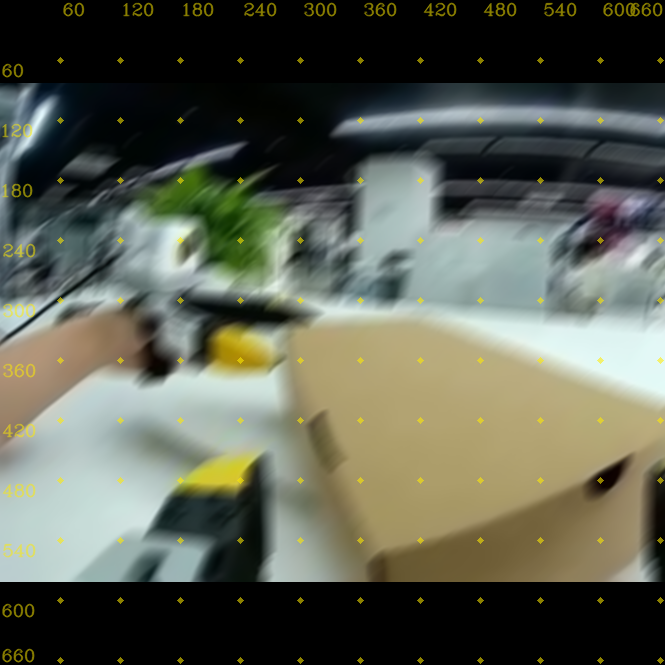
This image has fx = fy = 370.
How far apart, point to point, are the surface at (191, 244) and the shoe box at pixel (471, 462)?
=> About 11.1 inches.
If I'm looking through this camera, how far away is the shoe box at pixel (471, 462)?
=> About 4.4 inches.
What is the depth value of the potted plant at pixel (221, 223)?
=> About 26.9 inches.
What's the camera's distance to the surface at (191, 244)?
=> About 11.9 inches.
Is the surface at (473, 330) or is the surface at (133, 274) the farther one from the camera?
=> The surface at (473, 330).
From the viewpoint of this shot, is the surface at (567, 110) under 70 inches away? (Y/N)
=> N.
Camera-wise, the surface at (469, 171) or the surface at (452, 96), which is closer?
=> The surface at (452, 96).
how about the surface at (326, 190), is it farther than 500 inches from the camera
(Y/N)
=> N.
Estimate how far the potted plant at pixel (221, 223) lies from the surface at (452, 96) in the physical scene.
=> About 137.4 inches.
